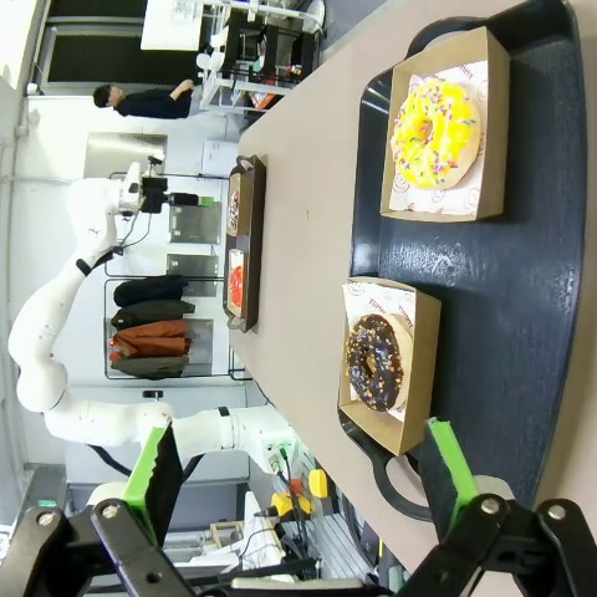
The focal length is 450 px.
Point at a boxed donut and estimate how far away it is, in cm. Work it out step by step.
Location: (392, 317)
Endpoints: (385, 446), (392, 281)
Apparent span = √((392 - 385)² + (446 - 281)²) = 165 px
Real span ≈ 15.1 cm
Distance from the camera = focal length × real span / apparent span = 450 × 15.1 / 165 = 41.2 cm
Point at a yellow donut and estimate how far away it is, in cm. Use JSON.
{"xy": [435, 131], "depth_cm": 31.2}
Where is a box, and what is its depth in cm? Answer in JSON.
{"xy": [472, 46], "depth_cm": 28.8}
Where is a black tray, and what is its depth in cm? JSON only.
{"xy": [503, 273], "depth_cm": 29.8}
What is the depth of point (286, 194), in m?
0.781
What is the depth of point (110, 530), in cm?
8.3
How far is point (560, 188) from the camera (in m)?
0.245
